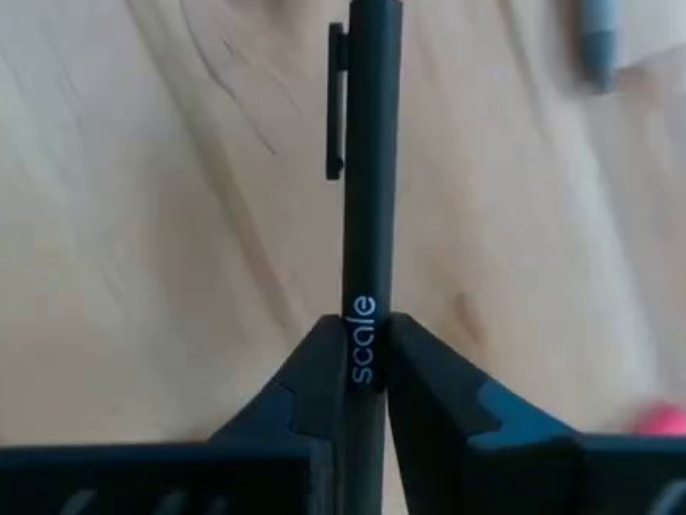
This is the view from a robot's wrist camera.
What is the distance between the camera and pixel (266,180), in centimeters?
12.0 centimeters

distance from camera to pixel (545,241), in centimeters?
13.5 centimeters

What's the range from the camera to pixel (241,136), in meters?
0.118 meters

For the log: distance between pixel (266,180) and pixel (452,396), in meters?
0.070 meters

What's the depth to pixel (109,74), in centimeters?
11.0 centimeters

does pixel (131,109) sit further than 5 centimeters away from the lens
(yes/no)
yes

